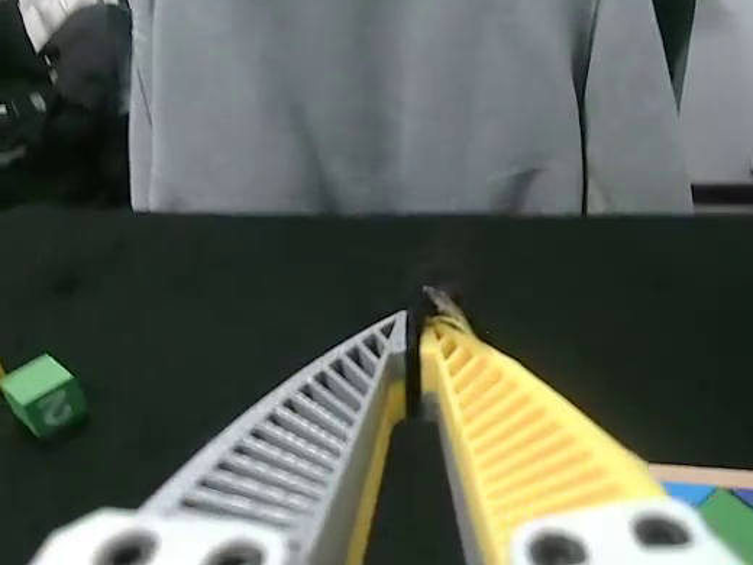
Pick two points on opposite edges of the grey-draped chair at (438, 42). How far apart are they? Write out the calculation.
True size ~ 54.9 cm
Edge pixels: (133, 42), (659, 42)
Apparent size = 659 - 133 = 526 px
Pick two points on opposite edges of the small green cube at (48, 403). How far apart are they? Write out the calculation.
True size ~ 4.6 cm
Edge pixels: (26, 364), (63, 428)
Apparent size = sqrt((63 - 26)**2 + (428 - 364)**2) = 74 px
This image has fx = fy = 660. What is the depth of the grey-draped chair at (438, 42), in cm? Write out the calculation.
Distance = focal length * true size / apparent size = 660 * 54.9 / 526 = 68.9 cm
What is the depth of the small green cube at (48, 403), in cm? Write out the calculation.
Distance = focal length * true size / apparent size = 660 * 4.6 / 74 = 41.0 cm
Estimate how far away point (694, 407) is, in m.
0.373
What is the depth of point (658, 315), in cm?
44.2
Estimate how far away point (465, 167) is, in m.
0.709
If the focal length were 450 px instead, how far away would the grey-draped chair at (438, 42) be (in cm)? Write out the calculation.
Distance = focal length * true size / apparent size = 450 * 54.9 / 526 = 47.0 cm
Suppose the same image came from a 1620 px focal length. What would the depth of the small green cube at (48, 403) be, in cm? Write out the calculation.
Distance = focal length * true size / apparent size = 1620 * 4.6 / 74 = 100.7 cm
